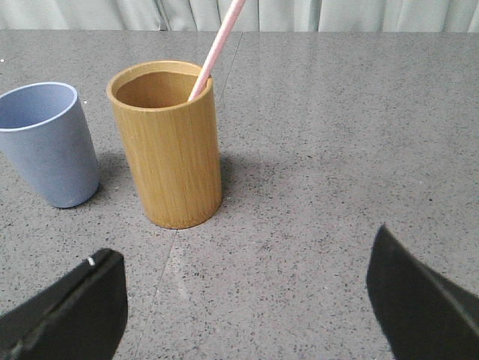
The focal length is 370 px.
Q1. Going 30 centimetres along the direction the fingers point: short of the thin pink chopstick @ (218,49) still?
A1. no

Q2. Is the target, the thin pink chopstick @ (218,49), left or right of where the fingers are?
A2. left

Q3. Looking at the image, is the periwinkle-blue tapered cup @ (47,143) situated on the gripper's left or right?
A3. left

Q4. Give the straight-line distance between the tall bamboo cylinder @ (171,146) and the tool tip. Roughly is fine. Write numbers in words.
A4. eighteen centimetres

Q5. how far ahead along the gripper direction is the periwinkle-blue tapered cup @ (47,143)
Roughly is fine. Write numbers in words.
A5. twenty centimetres

